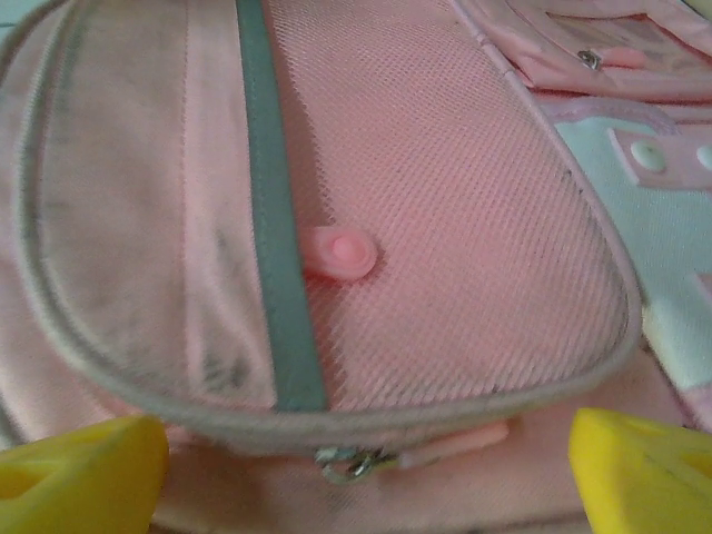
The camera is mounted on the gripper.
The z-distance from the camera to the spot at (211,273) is 10.5 cm.
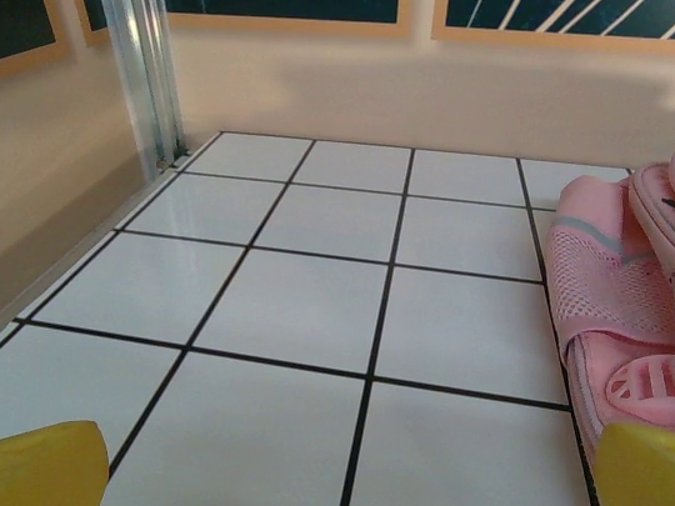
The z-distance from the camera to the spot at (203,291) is 30.5 cm.
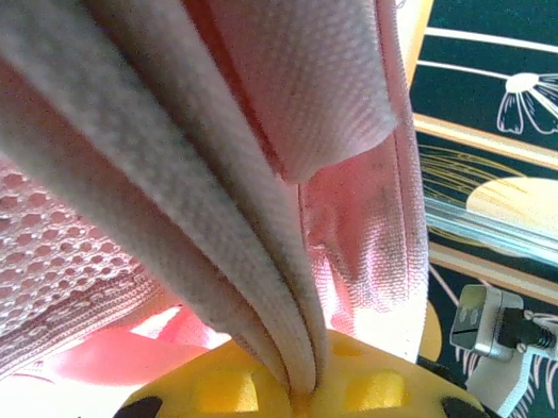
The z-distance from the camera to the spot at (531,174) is 68.4 cm.
